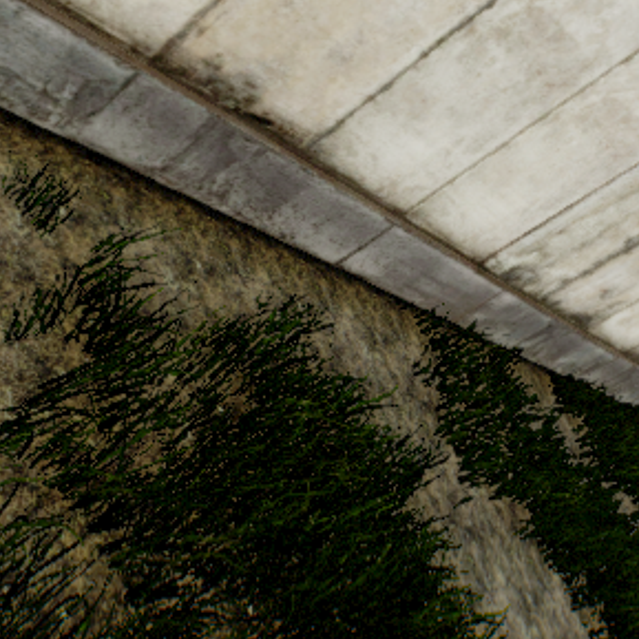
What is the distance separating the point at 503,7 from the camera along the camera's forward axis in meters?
3.85

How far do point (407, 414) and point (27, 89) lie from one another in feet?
12.1

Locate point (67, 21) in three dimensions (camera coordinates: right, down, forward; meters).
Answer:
(-1.25, -1.48, 3.29)

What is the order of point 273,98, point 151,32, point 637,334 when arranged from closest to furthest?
1. point 151,32
2. point 273,98
3. point 637,334

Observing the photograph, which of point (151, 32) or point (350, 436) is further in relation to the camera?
point (350, 436)

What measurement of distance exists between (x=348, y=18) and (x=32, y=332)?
7.52 ft

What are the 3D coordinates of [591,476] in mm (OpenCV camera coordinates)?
(2954, 1614, 8121)

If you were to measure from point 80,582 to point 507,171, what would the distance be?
386 cm

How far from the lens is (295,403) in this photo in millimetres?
4420

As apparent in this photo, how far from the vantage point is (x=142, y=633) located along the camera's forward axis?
289cm

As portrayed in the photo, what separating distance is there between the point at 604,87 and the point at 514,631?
385 cm

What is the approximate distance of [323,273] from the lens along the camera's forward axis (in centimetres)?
589

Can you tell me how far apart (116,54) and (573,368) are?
7094mm

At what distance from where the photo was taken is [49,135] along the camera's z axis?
13.4 feet

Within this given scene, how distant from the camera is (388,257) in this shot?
19.0ft

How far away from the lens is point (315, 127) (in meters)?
4.35

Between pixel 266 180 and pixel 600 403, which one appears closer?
pixel 266 180

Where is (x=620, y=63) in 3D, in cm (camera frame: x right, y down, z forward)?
(201, -172, 448)

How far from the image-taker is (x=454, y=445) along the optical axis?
613cm

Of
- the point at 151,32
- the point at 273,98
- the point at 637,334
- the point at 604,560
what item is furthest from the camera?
the point at 637,334

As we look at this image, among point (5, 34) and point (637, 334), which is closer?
point (5, 34)

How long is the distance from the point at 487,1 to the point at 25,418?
3177 millimetres

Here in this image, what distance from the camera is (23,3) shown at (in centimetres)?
314
